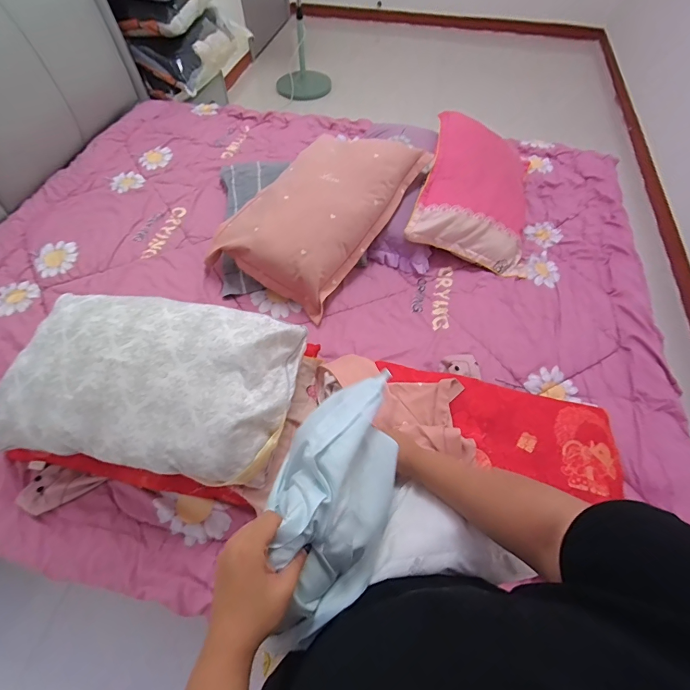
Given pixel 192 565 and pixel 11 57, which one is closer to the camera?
pixel 192 565

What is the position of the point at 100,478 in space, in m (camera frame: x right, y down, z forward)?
(-0.536, 0.293, 0.826)

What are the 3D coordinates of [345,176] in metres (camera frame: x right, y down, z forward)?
(0.002, -0.451, 1.008)

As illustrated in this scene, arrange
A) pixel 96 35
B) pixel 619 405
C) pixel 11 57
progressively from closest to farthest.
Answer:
1. pixel 619 405
2. pixel 11 57
3. pixel 96 35

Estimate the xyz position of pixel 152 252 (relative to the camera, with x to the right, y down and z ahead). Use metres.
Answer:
(-0.614, -0.295, 1.201)

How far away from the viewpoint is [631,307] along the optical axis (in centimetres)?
101.1

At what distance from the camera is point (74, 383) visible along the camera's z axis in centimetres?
67.4

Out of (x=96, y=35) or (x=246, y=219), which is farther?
(x=96, y=35)

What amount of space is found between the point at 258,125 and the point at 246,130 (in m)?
0.05

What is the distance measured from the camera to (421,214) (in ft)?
3.68

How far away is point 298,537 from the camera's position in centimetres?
36.4

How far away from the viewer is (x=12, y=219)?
4.172 feet

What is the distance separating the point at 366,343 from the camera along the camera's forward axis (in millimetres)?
1007

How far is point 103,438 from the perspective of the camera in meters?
0.66

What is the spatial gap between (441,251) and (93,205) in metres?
1.20

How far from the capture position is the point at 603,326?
1.01 meters

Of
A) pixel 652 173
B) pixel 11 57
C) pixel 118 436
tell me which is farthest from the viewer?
pixel 652 173

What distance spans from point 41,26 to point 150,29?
1.454 feet

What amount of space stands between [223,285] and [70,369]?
51.1 centimetres

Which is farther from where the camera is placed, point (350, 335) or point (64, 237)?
point (64, 237)

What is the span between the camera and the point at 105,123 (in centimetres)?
155.3

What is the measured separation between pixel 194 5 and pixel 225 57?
0.913 feet

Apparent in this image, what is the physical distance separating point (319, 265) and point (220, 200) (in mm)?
578
